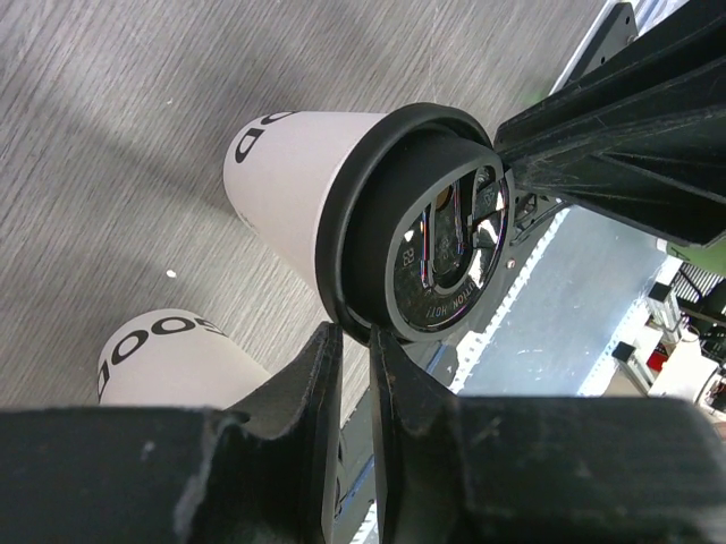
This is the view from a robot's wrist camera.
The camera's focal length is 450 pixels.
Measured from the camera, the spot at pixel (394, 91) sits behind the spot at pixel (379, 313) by 130 millimetres.
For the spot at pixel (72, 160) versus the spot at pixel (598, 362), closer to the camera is the spot at pixel (72, 160).
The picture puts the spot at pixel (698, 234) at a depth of 156 millimetres.
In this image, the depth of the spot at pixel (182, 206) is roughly 215 millimetres.
